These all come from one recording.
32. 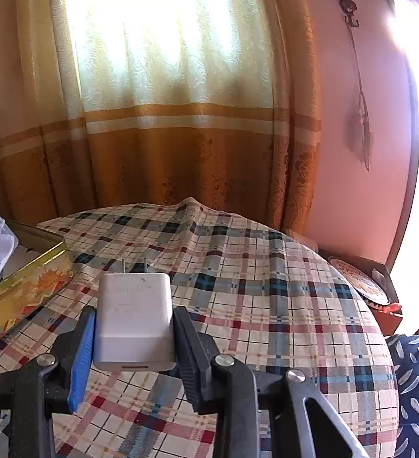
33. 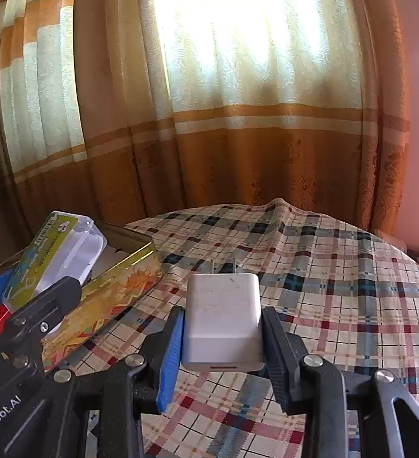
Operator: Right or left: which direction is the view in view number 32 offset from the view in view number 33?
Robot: right
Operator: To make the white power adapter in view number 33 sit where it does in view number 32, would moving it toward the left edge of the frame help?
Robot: yes
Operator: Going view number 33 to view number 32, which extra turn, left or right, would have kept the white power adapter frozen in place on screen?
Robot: left
